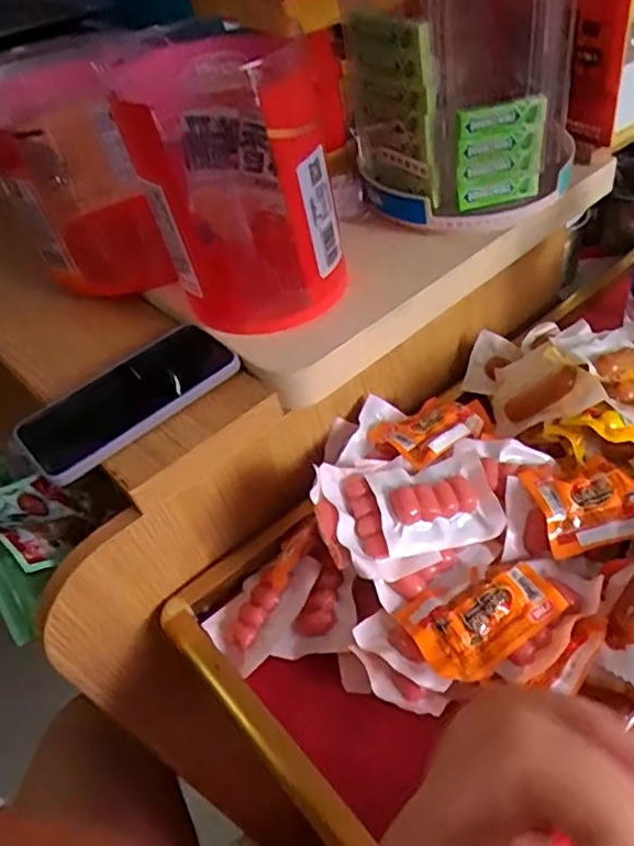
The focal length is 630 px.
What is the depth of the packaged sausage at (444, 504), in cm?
44.9
